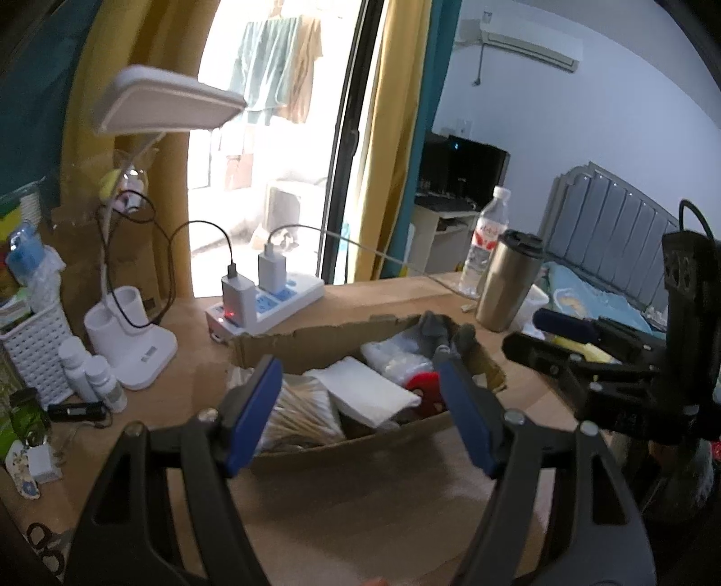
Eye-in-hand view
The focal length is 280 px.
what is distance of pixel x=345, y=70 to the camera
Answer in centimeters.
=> Its depth is about 92.8 cm.
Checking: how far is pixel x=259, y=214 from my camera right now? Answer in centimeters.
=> Somewhere near 194.0 cm.
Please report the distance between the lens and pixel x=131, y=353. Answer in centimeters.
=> It's 24.3 cm away.
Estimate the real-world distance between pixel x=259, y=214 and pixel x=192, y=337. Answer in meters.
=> approx 1.821 m
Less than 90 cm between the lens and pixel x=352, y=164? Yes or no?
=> no
